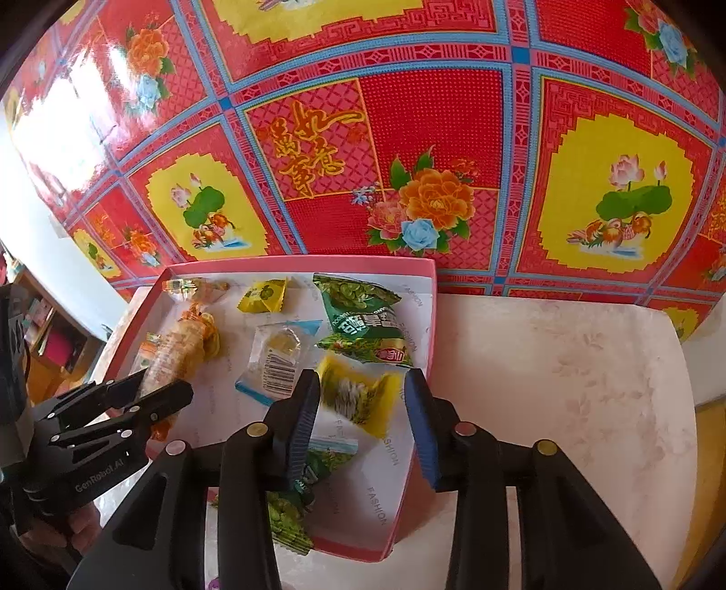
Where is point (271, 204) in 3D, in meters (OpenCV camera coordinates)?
(-0.061, -0.065, 0.168)

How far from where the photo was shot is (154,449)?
15.6 cm

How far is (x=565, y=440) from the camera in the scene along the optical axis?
0.365 feet

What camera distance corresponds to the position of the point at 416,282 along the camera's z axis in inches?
7.29

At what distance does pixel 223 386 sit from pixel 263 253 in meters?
0.108

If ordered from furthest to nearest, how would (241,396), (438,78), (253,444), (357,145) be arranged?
1. (241,396)
2. (357,145)
3. (438,78)
4. (253,444)

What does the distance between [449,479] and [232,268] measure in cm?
23.4

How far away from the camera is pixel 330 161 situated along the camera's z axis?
137 mm

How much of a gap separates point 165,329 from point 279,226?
17.5 cm

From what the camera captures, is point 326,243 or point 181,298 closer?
point 326,243

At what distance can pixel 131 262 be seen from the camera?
0.264m

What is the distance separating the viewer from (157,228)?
206 mm

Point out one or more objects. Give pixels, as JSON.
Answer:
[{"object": "blurred yellow packet", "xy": [358, 395]}]

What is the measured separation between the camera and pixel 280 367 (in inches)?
6.48

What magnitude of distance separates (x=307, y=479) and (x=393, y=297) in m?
0.118

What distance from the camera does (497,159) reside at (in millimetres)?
112

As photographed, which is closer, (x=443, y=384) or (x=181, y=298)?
(x=443, y=384)

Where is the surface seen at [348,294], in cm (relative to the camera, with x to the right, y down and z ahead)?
(-0.9, -0.6, 17.1)
